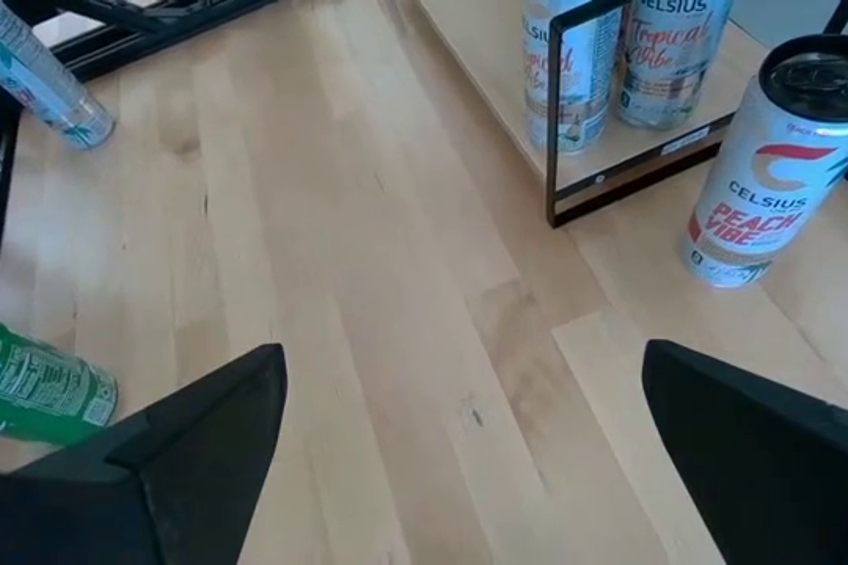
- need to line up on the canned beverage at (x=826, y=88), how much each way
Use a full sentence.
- Pointing the fingers straight at the canned beverage at (x=826, y=88) calls for a shift of 171 mm to the right and 57 mm up.
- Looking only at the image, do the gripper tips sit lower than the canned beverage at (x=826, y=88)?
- Yes.
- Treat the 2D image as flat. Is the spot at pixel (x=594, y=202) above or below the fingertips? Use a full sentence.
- The spot at pixel (x=594, y=202) appears above the fingertips in the 2D image.
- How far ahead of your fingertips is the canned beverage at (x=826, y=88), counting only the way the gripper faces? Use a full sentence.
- The canned beverage at (x=826, y=88) lies ahead of the gripper tips, along the gripper axis, by 145 mm.
